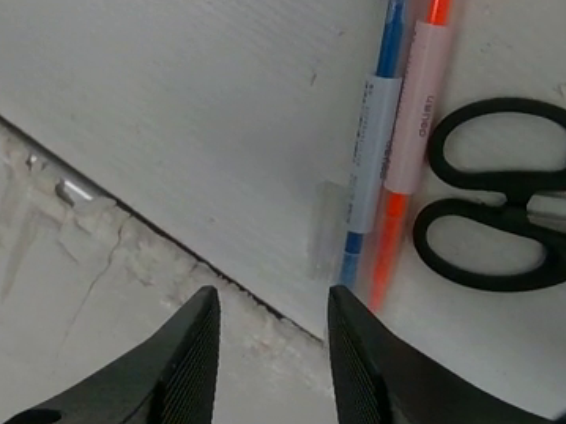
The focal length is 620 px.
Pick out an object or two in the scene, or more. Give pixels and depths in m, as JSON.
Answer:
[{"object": "black-handled scissors", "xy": [503, 215], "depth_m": 0.178}, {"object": "blue pen", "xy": [387, 126], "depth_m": 0.175}, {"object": "orange-red pen", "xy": [437, 79], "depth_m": 0.167}]

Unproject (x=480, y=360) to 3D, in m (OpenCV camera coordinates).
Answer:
(0.065, 0.049, 0.206)

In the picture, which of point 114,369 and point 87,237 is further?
point 87,237

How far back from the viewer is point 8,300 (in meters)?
0.244

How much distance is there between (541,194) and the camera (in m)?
0.176

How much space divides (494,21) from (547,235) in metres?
0.062

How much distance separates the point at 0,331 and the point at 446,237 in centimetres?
18.3

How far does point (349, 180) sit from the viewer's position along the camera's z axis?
0.192 m

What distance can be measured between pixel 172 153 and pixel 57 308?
8.4 cm

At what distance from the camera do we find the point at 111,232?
0.218m

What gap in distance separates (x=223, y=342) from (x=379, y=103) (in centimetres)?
10.5

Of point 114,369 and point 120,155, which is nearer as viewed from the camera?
point 114,369

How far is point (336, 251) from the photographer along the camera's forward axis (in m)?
0.203

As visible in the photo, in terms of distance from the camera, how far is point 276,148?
19.4cm

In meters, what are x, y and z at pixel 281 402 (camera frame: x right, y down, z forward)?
(-0.001, 0.071, 0.229)

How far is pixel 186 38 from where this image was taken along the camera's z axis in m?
0.187

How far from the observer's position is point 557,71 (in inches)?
6.44

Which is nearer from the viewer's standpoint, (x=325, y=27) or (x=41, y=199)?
(x=325, y=27)
